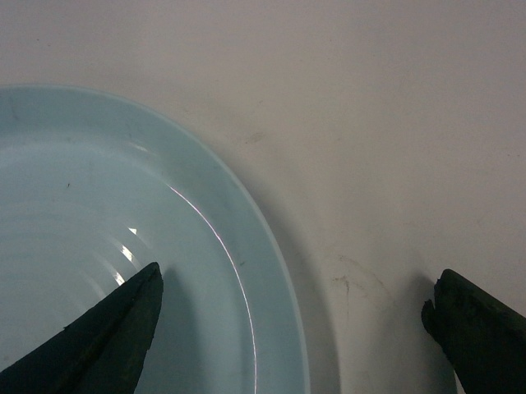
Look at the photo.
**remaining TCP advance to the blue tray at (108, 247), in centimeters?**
0.8 cm

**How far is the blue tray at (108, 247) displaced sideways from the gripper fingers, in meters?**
0.060 m to the left

